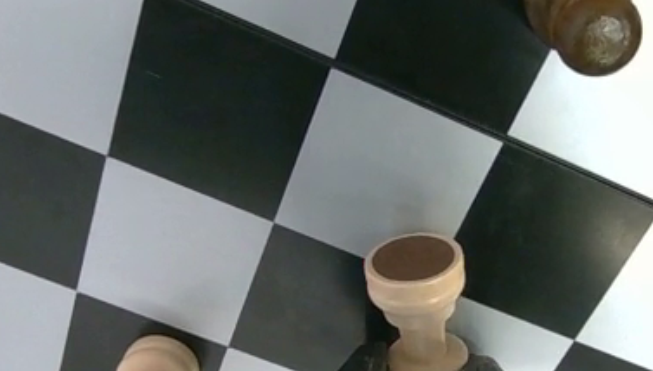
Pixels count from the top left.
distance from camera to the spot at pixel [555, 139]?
12.7 cm

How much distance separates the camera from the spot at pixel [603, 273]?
13.5 cm

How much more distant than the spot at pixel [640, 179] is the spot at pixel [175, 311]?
2.8 cm

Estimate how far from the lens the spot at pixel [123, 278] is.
15.3 cm

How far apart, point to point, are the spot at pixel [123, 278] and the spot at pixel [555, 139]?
8.7 cm

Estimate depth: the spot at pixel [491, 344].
14.6 cm

